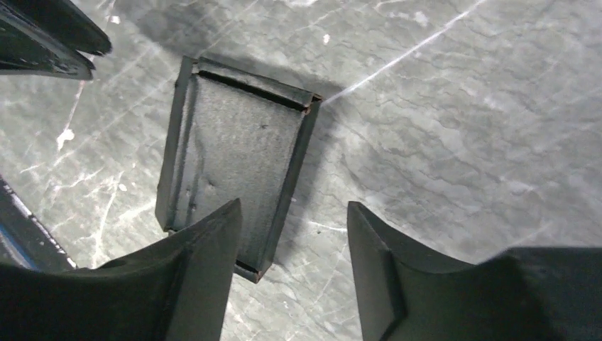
Please tell me whether point <275, 67> or point <470, 155> is farther from the camera.
point <275, 67>
Point <390, 213> — depth in centimetres? Roughly is fine. Write numbers in words.
twenty centimetres
I'm wondering how far point <425, 102> is from point <470, 155>. Use centimetres. Roughly is fine. Write numbers in words.
four centimetres
Which of point <306, 219> and point <425, 102> is at the greater distance from the camera?
point <306, 219>
Which of point <312, 130> and point <198, 293> is at the front, depth-wise?
point <198, 293>
I want to know how far point <198, 293> is from point <390, 213>. Use centimetres. Roughly is fine. Write numbers in words.
fourteen centimetres
Distance, point <306, 219> to point <312, 130> in centimetres? Roughly is fine. Write numbers in words.
six centimetres
